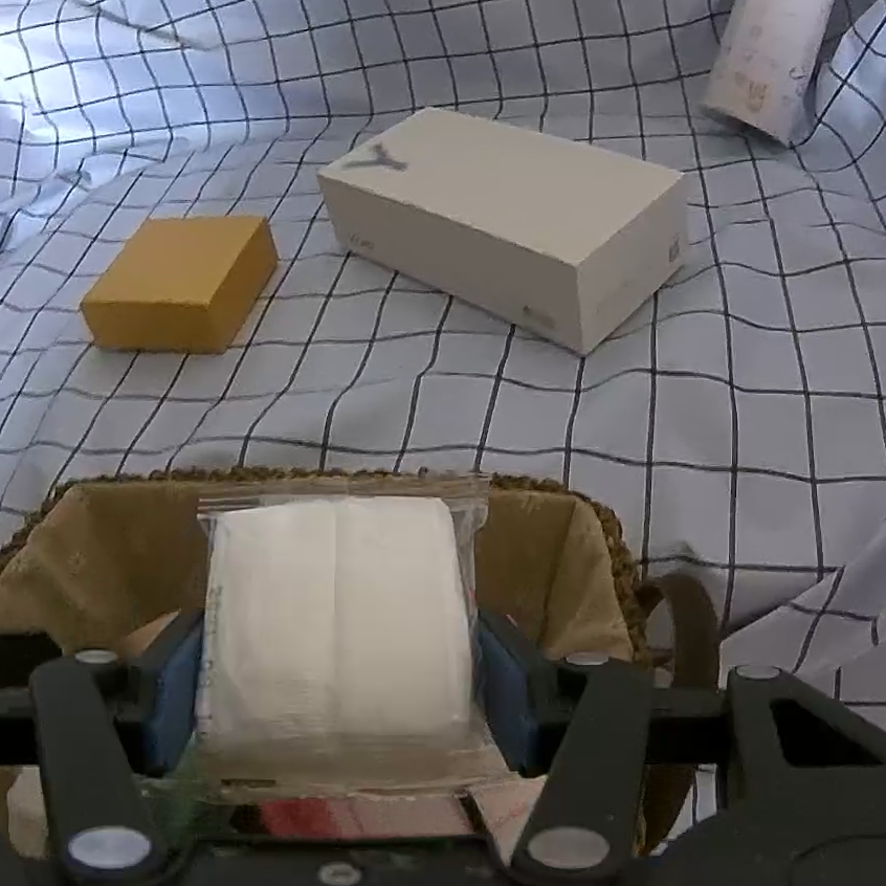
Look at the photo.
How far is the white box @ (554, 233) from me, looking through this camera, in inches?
12.5
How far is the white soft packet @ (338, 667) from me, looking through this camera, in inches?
4.6
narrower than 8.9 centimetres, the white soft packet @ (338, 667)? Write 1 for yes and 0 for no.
1
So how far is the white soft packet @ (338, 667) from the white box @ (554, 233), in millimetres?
251
